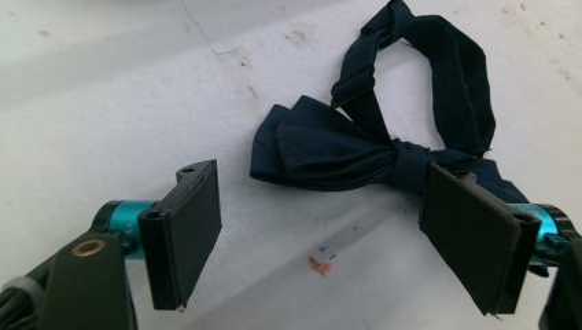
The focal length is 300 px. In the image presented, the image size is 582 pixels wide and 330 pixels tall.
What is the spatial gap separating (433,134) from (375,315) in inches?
3.56

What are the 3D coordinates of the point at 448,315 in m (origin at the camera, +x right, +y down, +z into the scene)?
(0.064, 0.061, 0.120)

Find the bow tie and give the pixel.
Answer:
(343, 147)

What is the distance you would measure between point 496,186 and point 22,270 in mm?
169

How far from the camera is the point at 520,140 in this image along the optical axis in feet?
0.519

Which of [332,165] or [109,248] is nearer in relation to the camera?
[109,248]

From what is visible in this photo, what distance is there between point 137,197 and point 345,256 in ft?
0.280

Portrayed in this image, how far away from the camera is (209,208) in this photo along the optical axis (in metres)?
0.087

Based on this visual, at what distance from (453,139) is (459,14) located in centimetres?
9.6

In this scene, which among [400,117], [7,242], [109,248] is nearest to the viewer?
[109,248]

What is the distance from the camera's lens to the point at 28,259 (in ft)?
0.335

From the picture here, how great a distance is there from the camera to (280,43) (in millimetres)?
153

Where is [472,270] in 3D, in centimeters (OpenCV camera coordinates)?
(4.6, 2.7, 7.6)

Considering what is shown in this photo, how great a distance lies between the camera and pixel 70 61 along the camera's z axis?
0.130 metres

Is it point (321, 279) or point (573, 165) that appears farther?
point (573, 165)

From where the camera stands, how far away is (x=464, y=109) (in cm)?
13.8

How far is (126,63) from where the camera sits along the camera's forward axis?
0.439 feet

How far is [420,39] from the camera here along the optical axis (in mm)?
163
